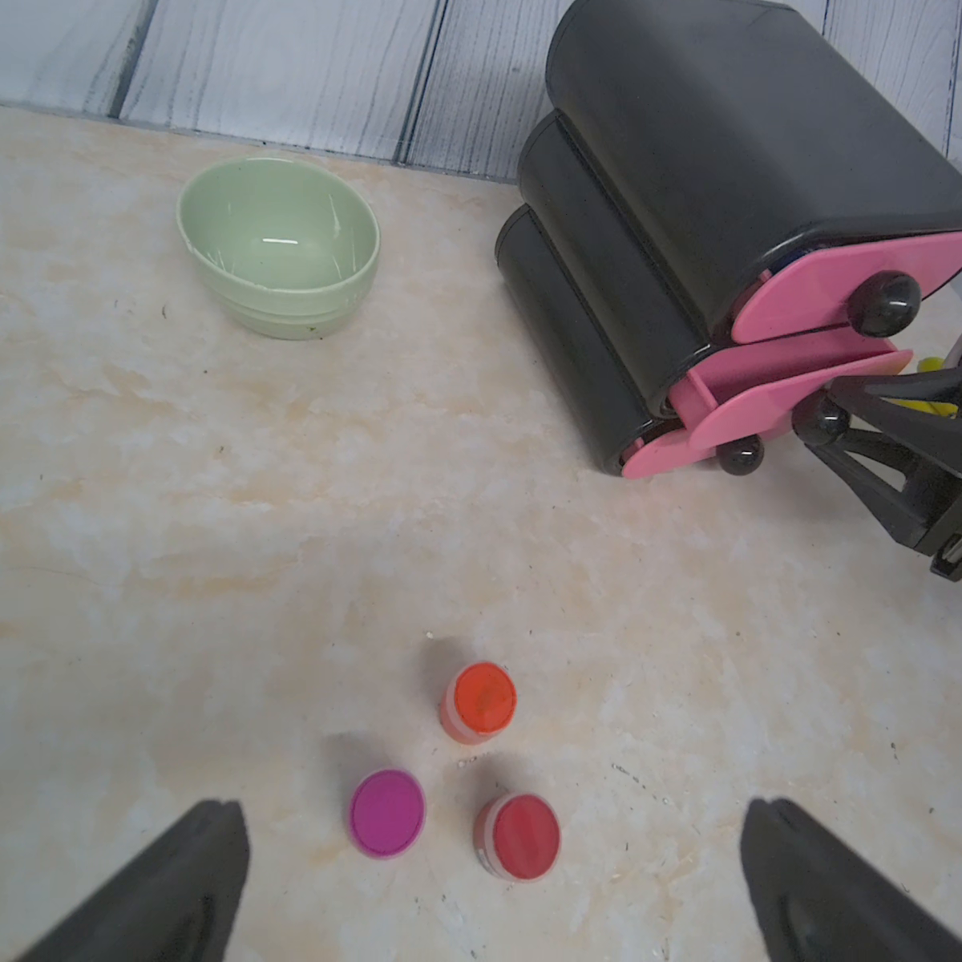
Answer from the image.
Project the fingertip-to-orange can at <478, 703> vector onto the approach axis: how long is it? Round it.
The orange can at <478, 703> is 12 cm ahead.

